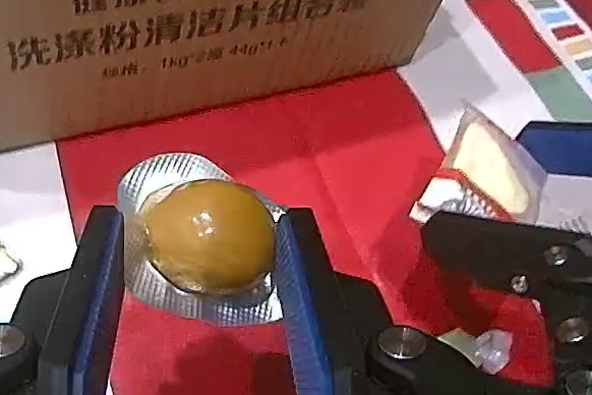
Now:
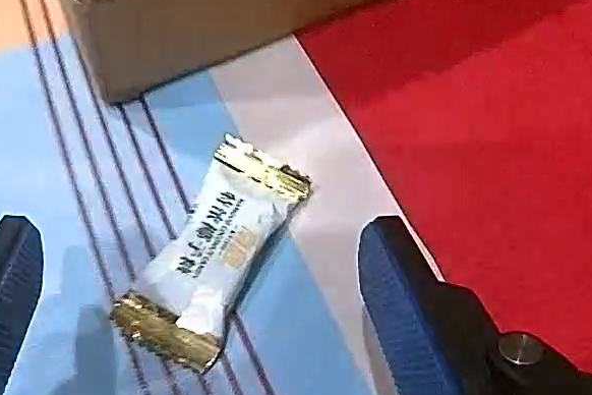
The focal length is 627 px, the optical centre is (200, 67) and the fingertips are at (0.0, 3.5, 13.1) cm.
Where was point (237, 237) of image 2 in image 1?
out of view
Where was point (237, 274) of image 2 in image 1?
out of view
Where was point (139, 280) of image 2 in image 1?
out of view
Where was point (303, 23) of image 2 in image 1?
[63, 135]
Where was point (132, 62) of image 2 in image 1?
out of view
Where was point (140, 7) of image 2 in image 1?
out of view
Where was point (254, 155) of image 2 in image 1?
out of view
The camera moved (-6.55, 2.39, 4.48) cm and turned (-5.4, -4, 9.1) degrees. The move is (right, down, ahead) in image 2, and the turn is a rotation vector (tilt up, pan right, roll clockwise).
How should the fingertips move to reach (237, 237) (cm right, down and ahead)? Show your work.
Match in image 1: out of view, so can't triangulate
Depth by eye ≈ 14.6 cm
Right of the camera = (x − centre x) × depth / focal length = (237 − 200) × 14.6 / 627 = 0.9 cm
Down from the camera = (y − centre y) × depth / focal length = (237 − 67) × 14.6 / 627 = 4.0 cm
From the fingertips = (right, down, depth) − fingertips = (0.9, 4.0, 14.6) − (0.0, 3.5, 13.1) = (0.9, 0.5, 1.5) cm
Would the fingertips close on that exact spot? maybe
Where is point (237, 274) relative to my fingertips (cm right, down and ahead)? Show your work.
Match in image 1: out of view, so can't triangulate
Depth by eye ≈ 14.1 cm
Right of the camera ≈ 0.9 cm
Down from the camera ≈ 4.8 cm
From the fingertips = (right, down, depth) − fingertips = (0.9, 4.8, 14.1) − (0.0, 3.5, 13.1) = (0.9, 1.3, 1.0) cm
Would the fingertips close on that exact spot? maybe
